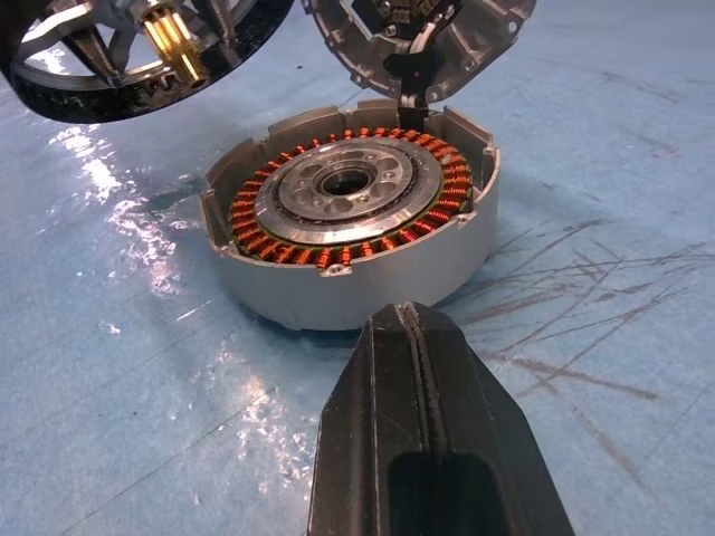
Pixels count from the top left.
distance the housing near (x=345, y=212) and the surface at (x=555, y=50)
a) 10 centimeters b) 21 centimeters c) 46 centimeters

b

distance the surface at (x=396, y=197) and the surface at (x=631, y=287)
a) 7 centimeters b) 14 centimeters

a

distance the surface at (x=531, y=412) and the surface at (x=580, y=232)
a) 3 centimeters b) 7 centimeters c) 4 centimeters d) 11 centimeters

b

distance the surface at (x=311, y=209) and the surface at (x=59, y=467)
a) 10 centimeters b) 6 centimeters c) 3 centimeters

a

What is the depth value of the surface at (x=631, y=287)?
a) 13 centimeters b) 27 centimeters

a

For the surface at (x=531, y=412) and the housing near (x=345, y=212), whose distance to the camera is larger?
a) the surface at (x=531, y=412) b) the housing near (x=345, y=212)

b

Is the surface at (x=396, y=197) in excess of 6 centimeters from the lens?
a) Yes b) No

a

